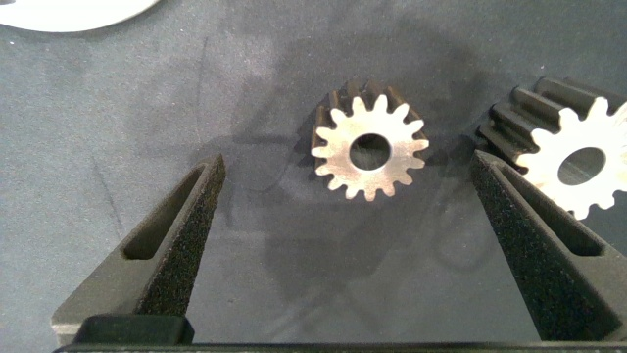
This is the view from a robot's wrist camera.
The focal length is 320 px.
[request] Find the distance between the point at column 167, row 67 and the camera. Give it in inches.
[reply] Around 4.9 in.
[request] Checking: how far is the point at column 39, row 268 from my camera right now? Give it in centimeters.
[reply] Around 17.7 cm.
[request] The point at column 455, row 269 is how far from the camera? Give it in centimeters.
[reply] Around 17.6 cm.
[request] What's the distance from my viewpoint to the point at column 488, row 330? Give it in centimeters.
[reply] Around 20.3 cm.
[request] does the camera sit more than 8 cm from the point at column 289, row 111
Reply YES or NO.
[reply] YES.
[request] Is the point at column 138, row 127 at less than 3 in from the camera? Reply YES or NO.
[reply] NO.
